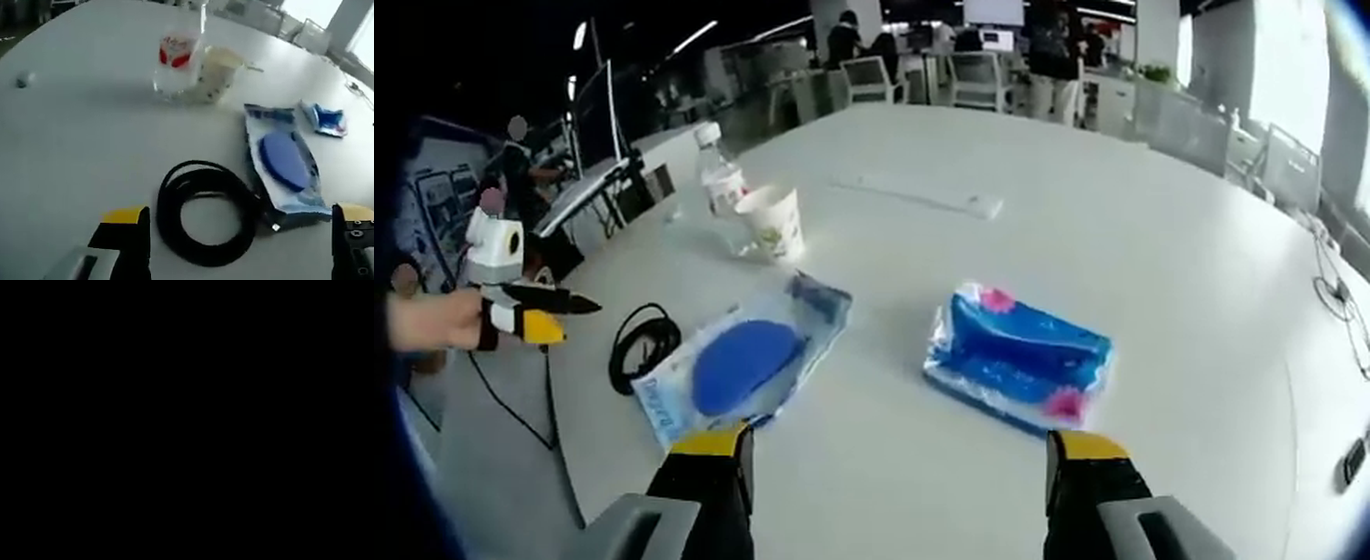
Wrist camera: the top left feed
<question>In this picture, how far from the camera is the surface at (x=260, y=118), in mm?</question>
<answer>Roughly 314 millimeters from the viewpoint.</answer>
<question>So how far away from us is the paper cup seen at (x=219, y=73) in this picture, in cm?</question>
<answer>Close to 27.0 centimeters.</answer>
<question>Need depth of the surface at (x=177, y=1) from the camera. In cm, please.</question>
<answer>Looks like 215.9 centimeters.</answer>
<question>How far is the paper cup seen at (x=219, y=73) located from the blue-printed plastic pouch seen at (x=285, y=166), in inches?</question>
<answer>My estimate is 6.6 inches.</answer>
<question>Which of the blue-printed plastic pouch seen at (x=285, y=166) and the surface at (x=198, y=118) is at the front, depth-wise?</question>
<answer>The blue-printed plastic pouch seen at (x=285, y=166) is in front.</answer>
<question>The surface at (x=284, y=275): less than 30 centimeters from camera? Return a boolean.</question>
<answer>true</answer>
